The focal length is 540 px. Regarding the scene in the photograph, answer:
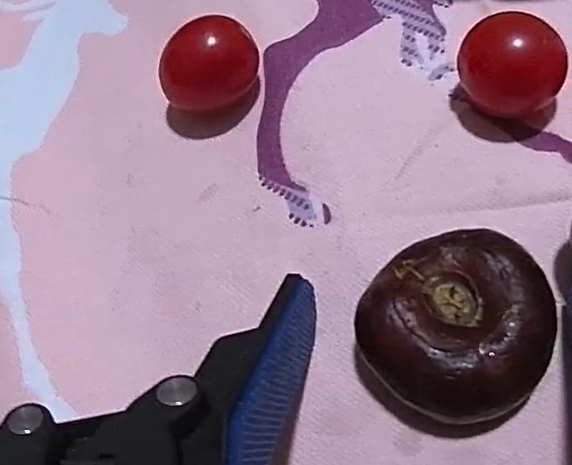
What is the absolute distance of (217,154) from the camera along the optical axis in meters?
0.159

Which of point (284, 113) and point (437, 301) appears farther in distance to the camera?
point (284, 113)

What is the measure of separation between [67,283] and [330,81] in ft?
0.328

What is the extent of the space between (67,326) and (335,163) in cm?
8.9

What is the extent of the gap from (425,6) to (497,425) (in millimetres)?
137

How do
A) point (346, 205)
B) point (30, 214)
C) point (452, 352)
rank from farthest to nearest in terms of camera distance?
point (30, 214) → point (346, 205) → point (452, 352)

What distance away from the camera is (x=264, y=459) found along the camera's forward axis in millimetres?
88

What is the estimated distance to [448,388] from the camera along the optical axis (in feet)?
0.320

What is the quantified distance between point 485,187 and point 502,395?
0.196ft

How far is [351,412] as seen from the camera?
11.7 centimetres

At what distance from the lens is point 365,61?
0.163 m

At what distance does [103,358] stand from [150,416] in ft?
0.199

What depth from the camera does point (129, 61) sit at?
189 millimetres

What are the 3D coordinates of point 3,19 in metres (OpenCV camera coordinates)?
(-0.142, -0.091, 0.220)

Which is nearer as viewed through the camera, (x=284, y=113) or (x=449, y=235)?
(x=449, y=235)

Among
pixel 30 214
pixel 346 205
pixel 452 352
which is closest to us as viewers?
pixel 452 352

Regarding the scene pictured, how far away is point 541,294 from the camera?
4.03 inches

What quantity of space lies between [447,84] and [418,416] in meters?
0.097

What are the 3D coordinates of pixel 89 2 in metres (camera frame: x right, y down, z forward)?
(-0.093, -0.095, 0.214)

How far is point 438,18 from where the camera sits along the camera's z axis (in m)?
0.166

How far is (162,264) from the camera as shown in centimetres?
14.5

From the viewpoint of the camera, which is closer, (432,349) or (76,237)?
(432,349)

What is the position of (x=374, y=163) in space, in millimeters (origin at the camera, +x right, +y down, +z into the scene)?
(24, -19, 145)
